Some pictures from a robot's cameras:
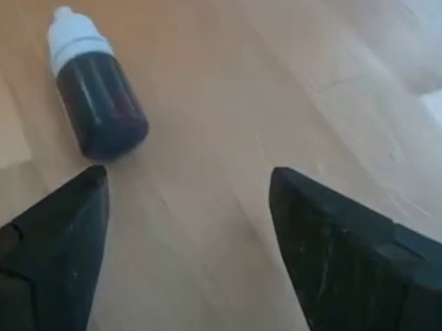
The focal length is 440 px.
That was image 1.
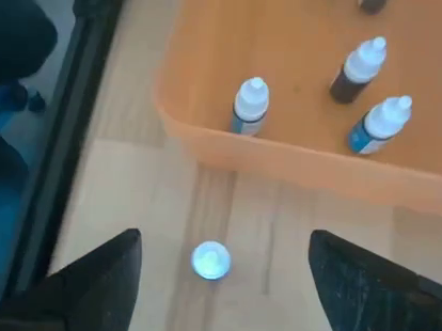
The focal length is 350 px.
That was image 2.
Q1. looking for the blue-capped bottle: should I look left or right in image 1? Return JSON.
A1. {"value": "left"}

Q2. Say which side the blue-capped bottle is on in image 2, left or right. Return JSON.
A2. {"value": "right"}

